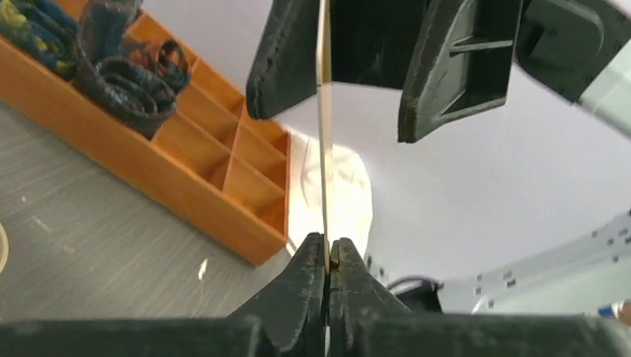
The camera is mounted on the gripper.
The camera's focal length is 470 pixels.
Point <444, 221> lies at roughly 74 cm from the camera.
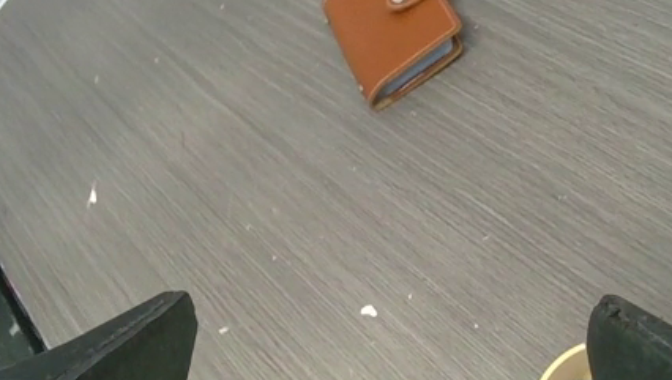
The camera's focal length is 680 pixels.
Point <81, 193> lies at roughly 58 cm from the camera.
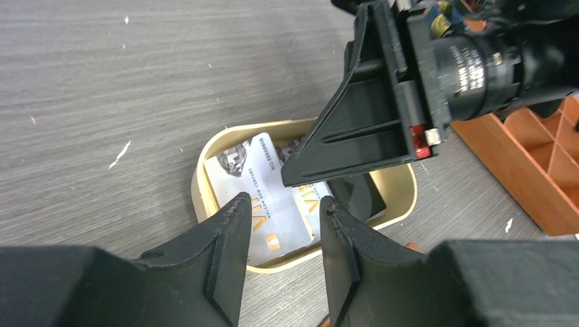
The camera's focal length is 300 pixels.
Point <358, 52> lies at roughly 18 cm from the camera.
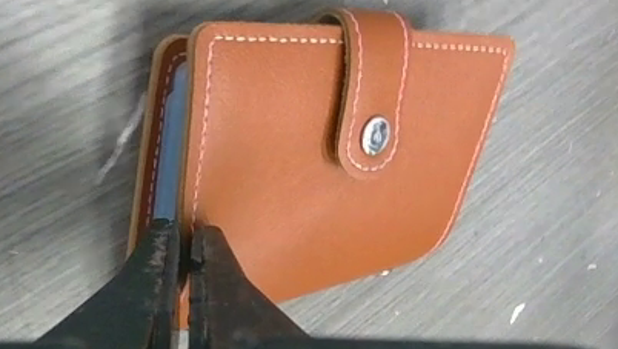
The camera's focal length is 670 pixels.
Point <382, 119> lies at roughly 16 cm from the camera.
